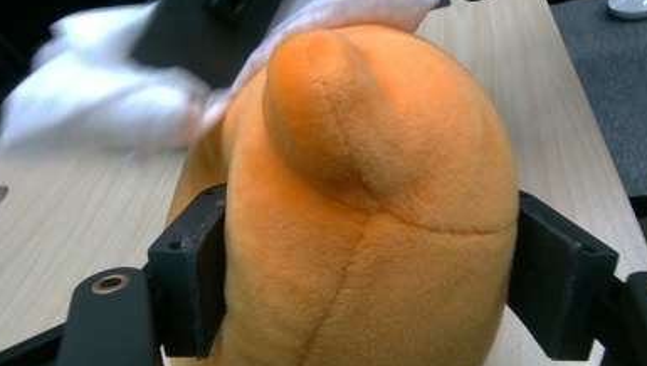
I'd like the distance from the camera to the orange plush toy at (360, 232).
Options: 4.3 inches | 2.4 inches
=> 2.4 inches
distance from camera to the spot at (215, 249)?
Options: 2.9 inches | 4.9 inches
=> 2.9 inches
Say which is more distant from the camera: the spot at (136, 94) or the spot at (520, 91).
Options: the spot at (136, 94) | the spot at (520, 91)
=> the spot at (520, 91)
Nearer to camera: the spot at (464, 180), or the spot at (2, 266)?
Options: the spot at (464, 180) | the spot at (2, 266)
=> the spot at (464, 180)
